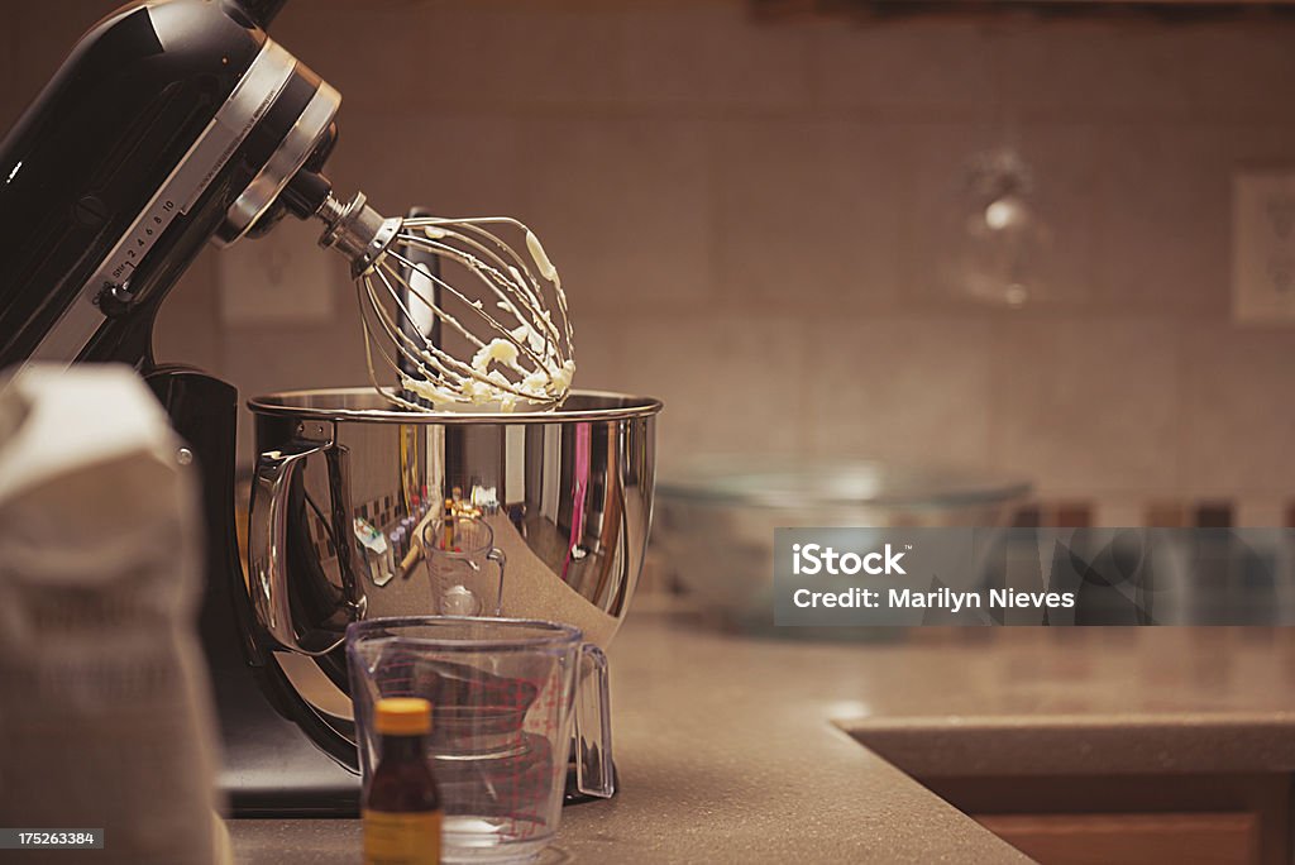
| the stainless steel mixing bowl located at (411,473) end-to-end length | 0.22m. |
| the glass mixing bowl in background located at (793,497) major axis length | 0.30m. |
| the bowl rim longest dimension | 0.22m. |
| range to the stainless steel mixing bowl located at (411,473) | 1.28m. |
